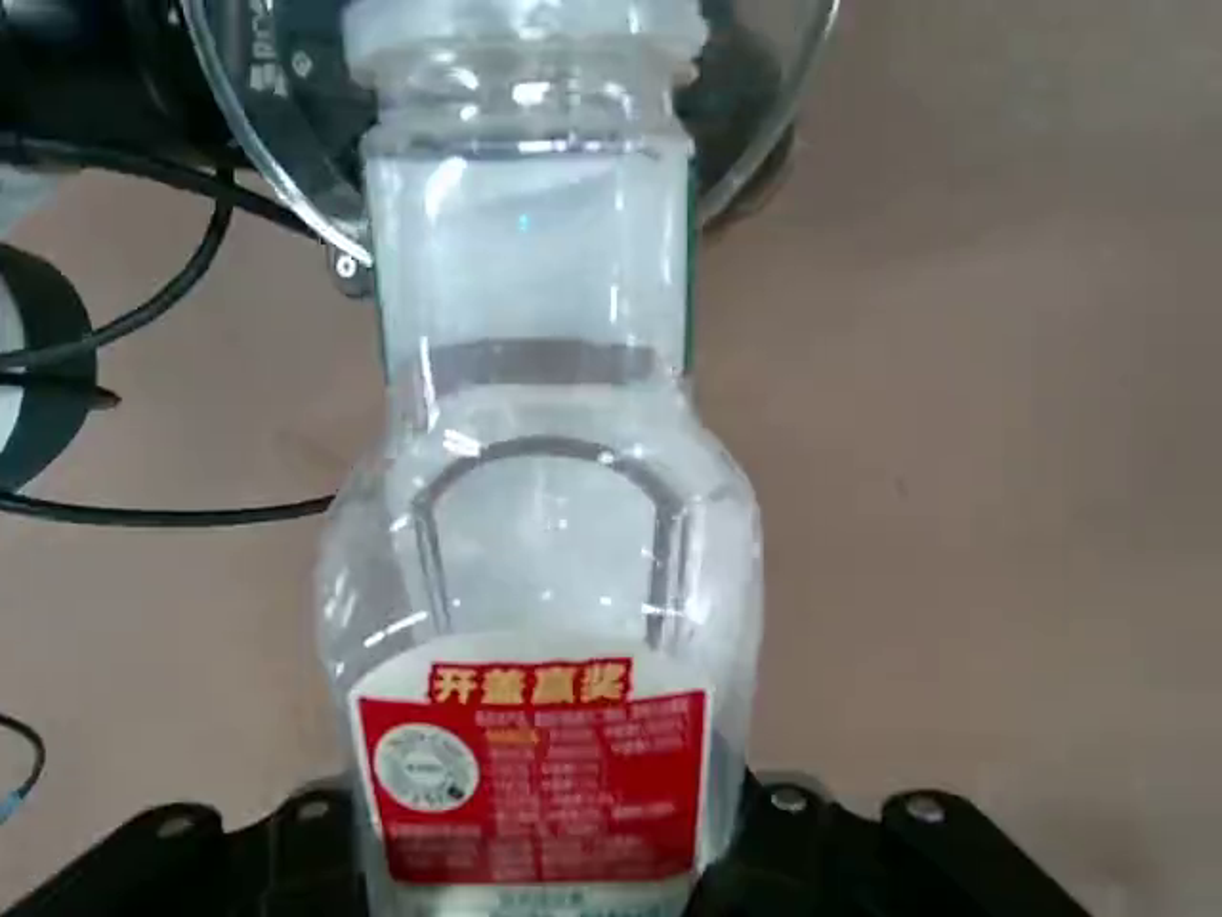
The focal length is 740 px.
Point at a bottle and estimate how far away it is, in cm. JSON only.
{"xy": [541, 597], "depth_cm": 10.0}
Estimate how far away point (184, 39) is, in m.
0.18
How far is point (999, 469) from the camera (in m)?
0.48
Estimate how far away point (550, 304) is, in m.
0.11
